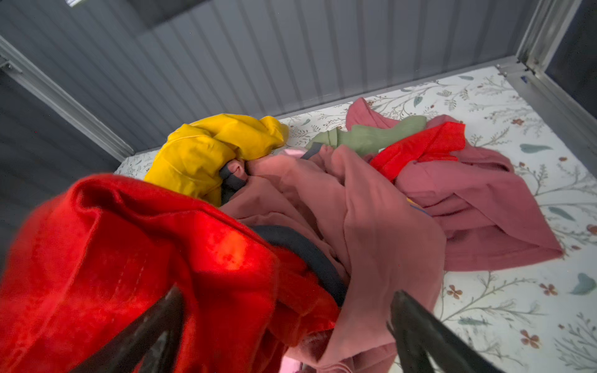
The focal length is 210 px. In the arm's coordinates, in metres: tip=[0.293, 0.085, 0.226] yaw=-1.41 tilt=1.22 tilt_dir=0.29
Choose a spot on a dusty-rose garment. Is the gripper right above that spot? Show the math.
Dusty-rose garment: at (326, 196)
Where the gripper would land: (330, 335)
Offset right in the image ≈ 0.015 m
Offset up in the image ≈ 0.124 m
Image right, in the arm's axes = (cos(yaw), sin(yaw)) = (cos(-1.41), sin(-1.41)) = (0.160, -0.987)
Image up, in the arm's axes = (-sin(yaw), cos(yaw)) = (0.987, 0.160)
Move = offset right × image right + offset up × image up = 0.015 × (0.160, -0.987) + 0.124 × (0.987, 0.160) = (0.125, 0.005) m
Target = tip + move = (0.293, 0.085) + (0.125, 0.005) = (0.418, 0.090) m
Length of the move = √(0.125² + 0.005²) = 0.125 m
Lined up (within 0.02 m)? 0.125 ≥ 0.02, so no
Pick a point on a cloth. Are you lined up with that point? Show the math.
Cloth: at (121, 238)
Where the gripper would land: (330, 335)
Offset right in the image ≈ -0.055 m
Offset up in the image ≈ 0.016 m
Image right, in the arm's axes = (cos(yaw), sin(yaw)) = (cos(-1.41), sin(-1.41)) = (0.160, -0.987)
Image up, in the arm's axes = (-sin(yaw), cos(yaw)) = (0.987, 0.160)
Move = offset right × image right + offset up × image up = -0.055 × (0.160, -0.987) + 0.016 × (0.987, 0.160) = (0.007, 0.057) m
Target = tip + move = (0.293, 0.085) + (0.007, 0.057) = (0.300, 0.142) m
Length of the move = √(0.007² + 0.057²) = 0.057 m
Lined up (within 0.02 m)? 0.057 ≥ 0.02, so no
